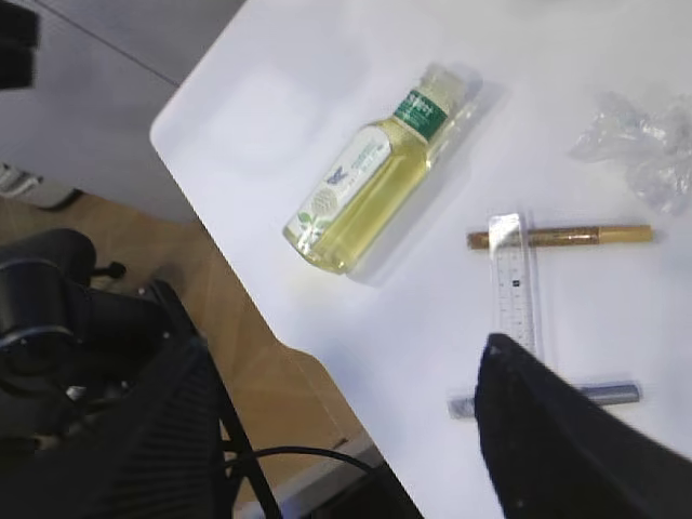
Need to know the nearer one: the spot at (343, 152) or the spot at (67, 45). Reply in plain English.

The spot at (343, 152), by the look of it.

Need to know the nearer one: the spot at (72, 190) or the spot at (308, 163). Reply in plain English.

The spot at (308, 163), by the look of it.

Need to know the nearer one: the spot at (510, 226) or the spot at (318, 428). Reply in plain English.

The spot at (510, 226), by the look of it.

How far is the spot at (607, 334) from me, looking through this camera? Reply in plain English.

Roughly 0.373m.

